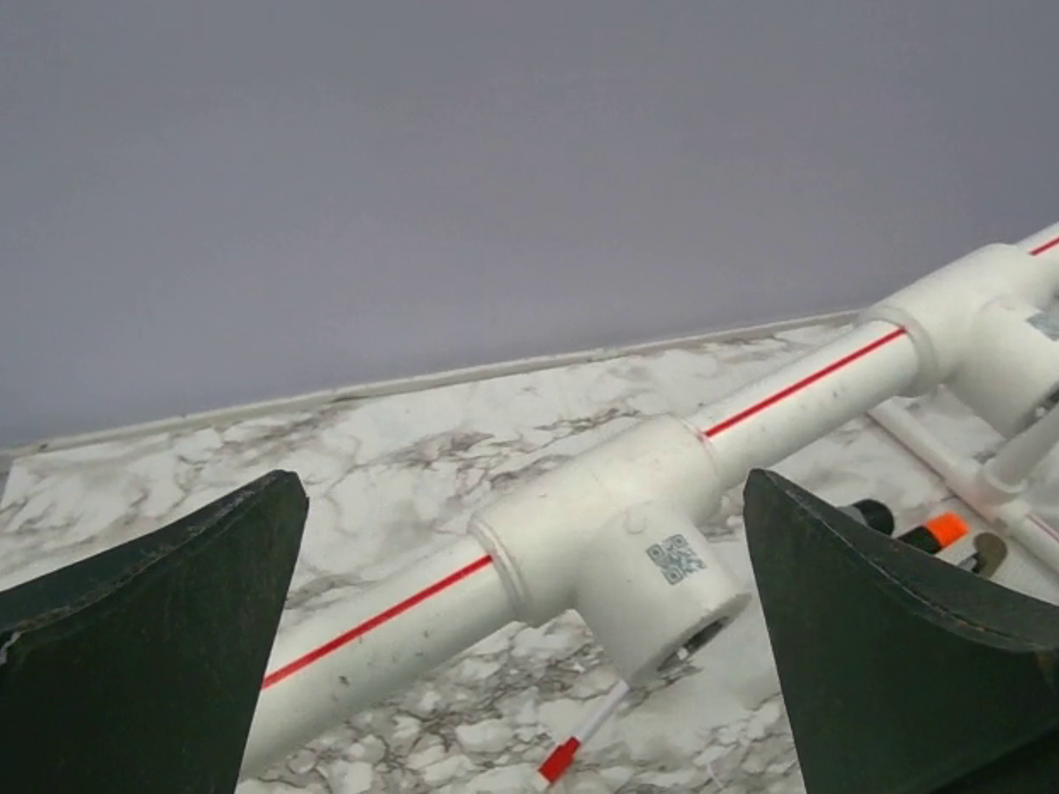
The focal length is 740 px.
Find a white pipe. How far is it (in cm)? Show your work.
Pixel: (383, 636)
Endpoints: (329, 606), (384, 699)
Size in pixels = √((384 - 329)² + (699 - 606)²) = 108 px
Physical size ≈ 2.4 cm
Distance = focal length × physical size / size in pixels = 740 × 2.4 / 108 = 16.4 cm
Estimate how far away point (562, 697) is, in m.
0.539
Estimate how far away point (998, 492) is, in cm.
61.2
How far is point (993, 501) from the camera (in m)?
0.619
